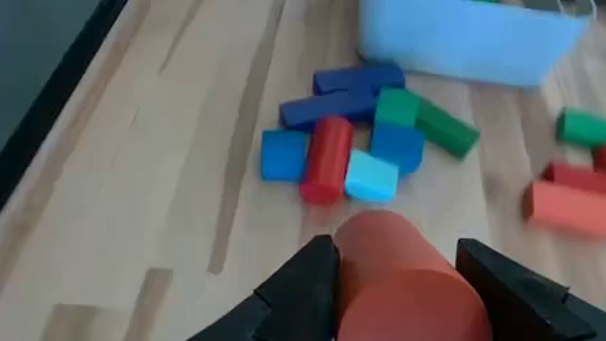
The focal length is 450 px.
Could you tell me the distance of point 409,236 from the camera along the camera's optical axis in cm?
10.2

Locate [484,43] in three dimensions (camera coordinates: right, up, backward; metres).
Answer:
(0.155, 0.109, -0.365)

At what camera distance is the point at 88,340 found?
254mm

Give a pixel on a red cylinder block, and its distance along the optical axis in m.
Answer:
(406, 308), 0.077 m

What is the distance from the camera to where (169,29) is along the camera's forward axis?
42.7cm

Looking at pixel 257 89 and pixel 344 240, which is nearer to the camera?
pixel 344 240

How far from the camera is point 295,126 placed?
1.121ft

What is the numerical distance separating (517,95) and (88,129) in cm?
36.9

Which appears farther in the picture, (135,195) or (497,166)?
(497,166)

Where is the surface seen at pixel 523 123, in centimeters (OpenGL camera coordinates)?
(19.8, 4.2, -38.1)

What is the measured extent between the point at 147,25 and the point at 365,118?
0.739 ft

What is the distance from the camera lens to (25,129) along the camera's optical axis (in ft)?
1.12

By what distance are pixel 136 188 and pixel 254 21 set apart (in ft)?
0.70

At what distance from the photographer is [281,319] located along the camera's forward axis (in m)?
0.07

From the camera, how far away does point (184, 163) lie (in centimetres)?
33.2

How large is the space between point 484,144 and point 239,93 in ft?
0.69

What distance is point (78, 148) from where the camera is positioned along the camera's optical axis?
336 mm

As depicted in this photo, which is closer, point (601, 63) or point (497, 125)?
point (497, 125)
